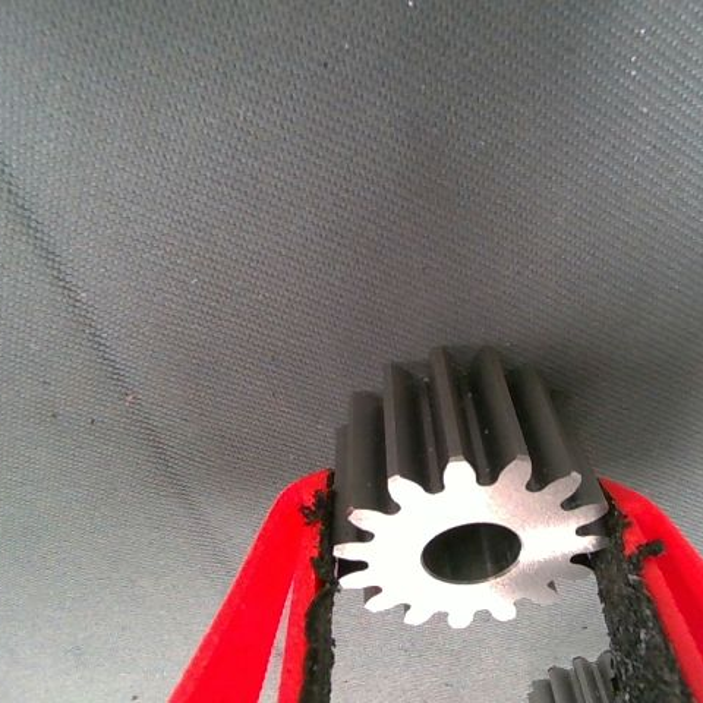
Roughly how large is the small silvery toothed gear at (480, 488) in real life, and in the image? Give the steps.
Physical size ≈ 4.0 cm
Edges: (334, 488), (599, 488)
Apparent size = 599 - 334 = 265 px
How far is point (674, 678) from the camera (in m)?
0.064
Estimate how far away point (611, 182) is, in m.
0.077
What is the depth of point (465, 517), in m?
0.079
